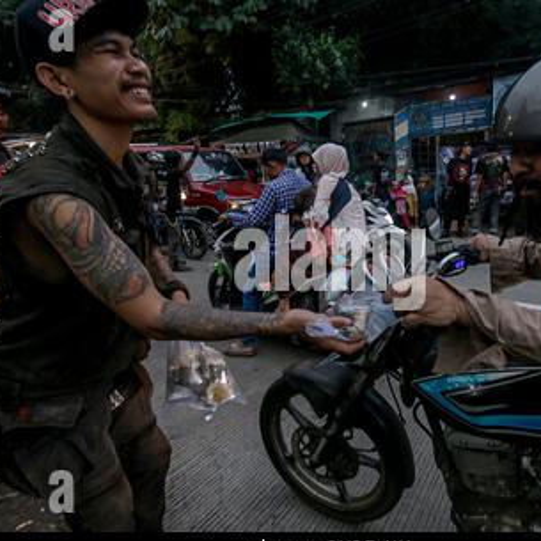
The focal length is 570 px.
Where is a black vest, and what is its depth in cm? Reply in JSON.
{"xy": [62, 311], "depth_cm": 129.8}
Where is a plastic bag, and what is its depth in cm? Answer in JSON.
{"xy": [199, 376], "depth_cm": 162.2}
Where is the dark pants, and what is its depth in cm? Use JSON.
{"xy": [93, 462], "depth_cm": 134.3}
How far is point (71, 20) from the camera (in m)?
1.28
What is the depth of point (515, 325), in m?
1.19
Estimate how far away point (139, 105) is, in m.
1.39
